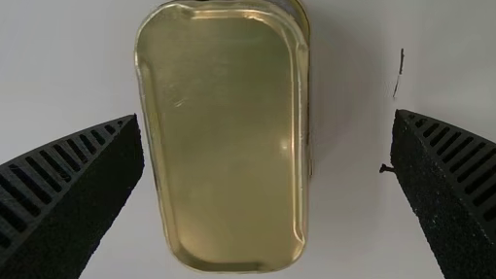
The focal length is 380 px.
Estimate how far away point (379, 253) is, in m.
0.192
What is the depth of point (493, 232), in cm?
7.1
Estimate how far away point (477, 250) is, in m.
0.075
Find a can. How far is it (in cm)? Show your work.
Pixel: (222, 54)
Edge pixels: (147, 128), (307, 128)
Size in the image = 307 - 147 = 160 px
True size ~ 5.0 cm
Depth = focal length * true size / size in the image = 380 * 5.0 / 160 = 11.9 cm
